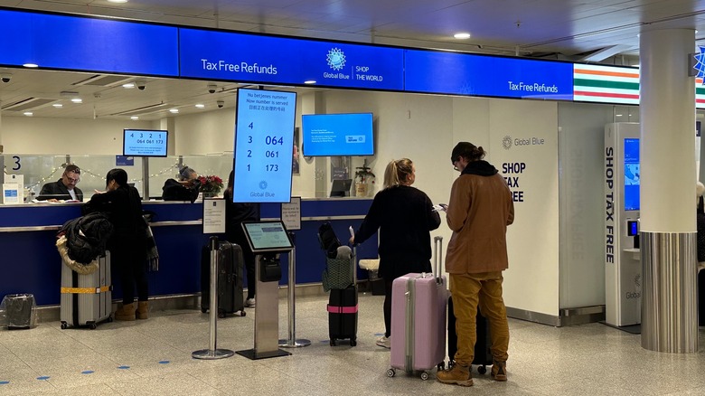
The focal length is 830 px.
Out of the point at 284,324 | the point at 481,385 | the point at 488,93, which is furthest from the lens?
the point at 284,324

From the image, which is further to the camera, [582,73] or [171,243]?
[171,243]

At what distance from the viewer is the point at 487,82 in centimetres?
644

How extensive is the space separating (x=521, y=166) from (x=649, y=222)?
1565 millimetres

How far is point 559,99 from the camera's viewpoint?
6.91 metres

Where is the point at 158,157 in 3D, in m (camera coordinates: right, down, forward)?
(-2.67, -0.55, 11.47)

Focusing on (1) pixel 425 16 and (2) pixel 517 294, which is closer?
(1) pixel 425 16

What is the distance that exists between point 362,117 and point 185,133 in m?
9.13

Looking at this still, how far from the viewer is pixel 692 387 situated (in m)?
5.50

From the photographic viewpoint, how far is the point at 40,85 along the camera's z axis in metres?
13.6

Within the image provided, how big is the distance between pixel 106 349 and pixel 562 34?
4604 millimetres

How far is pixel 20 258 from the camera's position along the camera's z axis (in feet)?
25.7

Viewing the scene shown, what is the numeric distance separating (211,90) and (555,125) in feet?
24.3

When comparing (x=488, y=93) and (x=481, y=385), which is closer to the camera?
(x=481, y=385)

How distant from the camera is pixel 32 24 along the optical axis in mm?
4770

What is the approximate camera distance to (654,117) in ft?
21.9

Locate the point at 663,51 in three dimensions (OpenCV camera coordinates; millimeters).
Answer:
(2481, -1163, 6645)

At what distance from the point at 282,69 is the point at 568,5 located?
211 centimetres

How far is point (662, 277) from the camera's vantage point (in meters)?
6.72

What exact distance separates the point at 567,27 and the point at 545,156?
55.9 inches

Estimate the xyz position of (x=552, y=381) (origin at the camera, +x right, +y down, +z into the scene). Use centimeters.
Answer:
(135, 124, 561)

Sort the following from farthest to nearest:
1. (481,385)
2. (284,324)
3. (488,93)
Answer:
1. (284,324)
2. (488,93)
3. (481,385)

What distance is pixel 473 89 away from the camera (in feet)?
20.9
